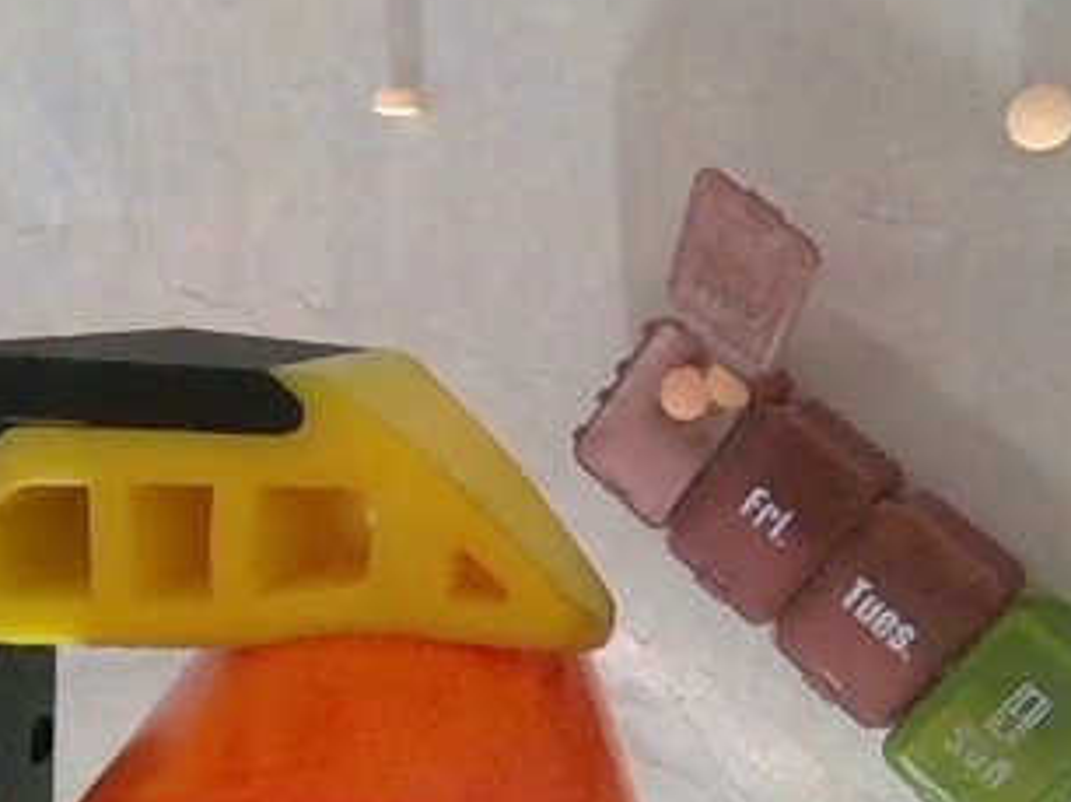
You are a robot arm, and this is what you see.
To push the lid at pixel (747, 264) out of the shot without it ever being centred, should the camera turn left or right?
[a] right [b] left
b
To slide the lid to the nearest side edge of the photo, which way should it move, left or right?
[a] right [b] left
a
